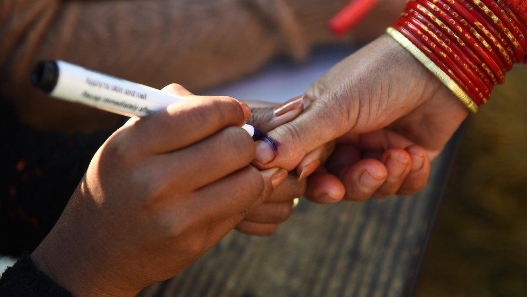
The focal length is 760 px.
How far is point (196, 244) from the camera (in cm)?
40.7
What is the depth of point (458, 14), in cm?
47.1
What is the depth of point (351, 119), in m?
0.498
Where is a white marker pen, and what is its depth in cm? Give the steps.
Location: (102, 91)
Opposite edges: (33, 73), (259, 133)
Apparent size = sqrt((259 - 33)**2 + (133 - 73)**2) = 234 px
Real size ~ 11.2 cm
Depth = focal length * real size / apparent size = 760 * 11.2 / 234 = 36.4 cm
